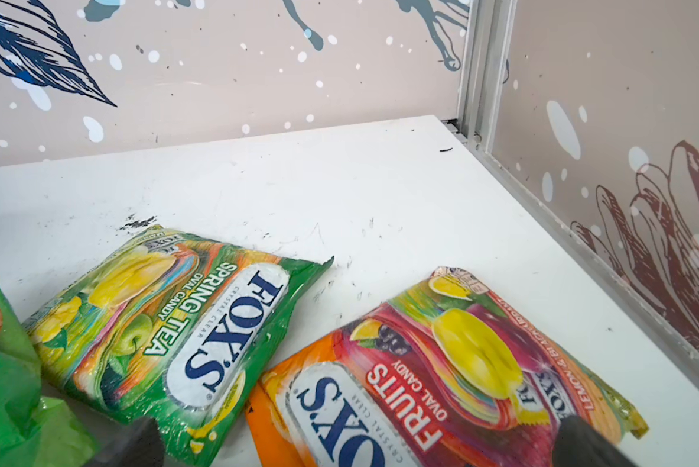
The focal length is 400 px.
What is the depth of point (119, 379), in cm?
20.1
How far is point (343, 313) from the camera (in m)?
0.269
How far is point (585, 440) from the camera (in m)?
0.084
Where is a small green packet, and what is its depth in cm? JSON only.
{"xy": [156, 340], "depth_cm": 21.5}
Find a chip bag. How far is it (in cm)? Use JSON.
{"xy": [405, 424], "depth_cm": 17.7}
